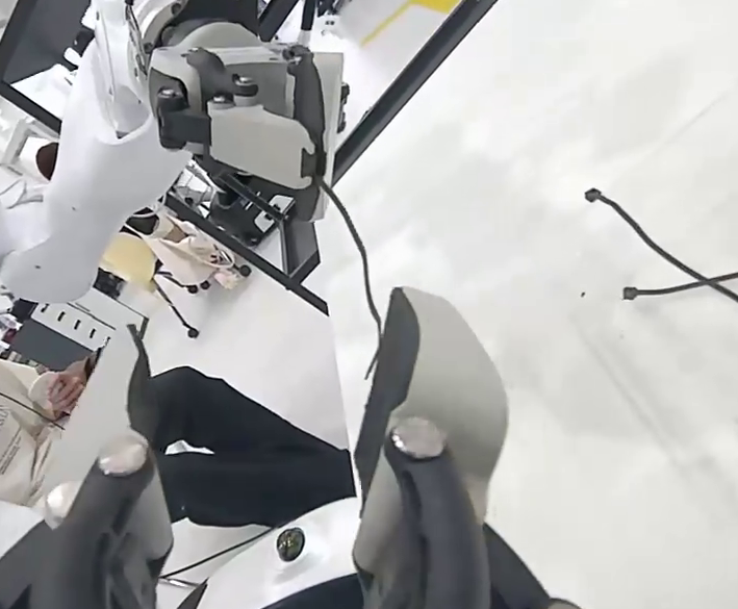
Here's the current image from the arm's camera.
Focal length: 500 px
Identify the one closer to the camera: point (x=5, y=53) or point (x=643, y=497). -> Point (x=643, y=497)
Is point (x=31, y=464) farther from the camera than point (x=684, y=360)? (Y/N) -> Y
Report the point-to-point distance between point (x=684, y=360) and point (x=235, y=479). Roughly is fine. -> 728 mm
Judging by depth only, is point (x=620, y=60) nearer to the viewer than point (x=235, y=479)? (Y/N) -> Y
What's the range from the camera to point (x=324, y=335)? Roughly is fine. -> 1484 mm
